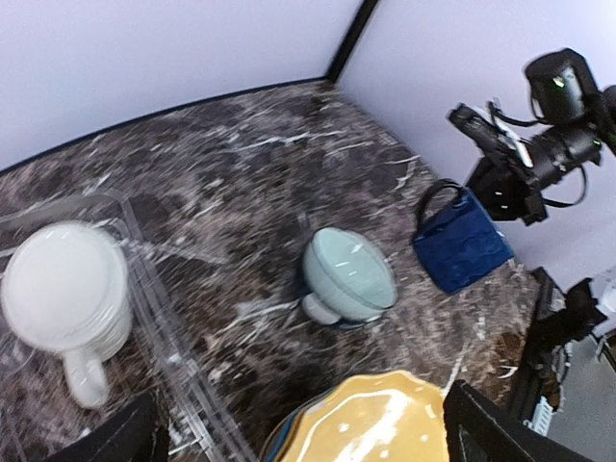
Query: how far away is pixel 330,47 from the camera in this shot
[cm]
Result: 72.6 cm
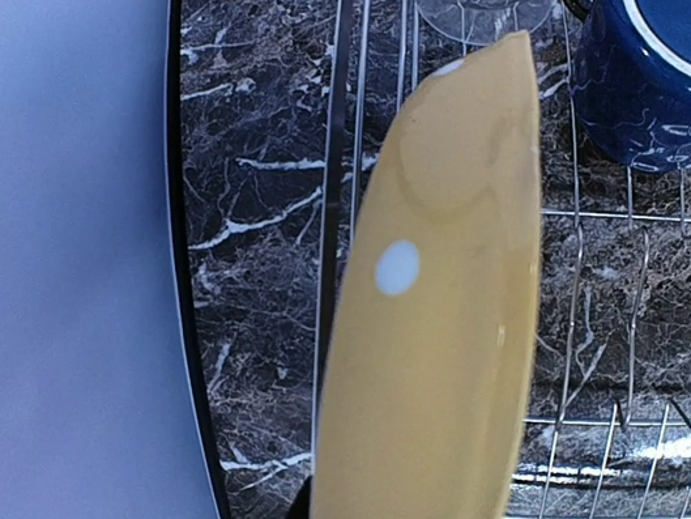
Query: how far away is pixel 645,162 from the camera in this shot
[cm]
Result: 18.3 cm
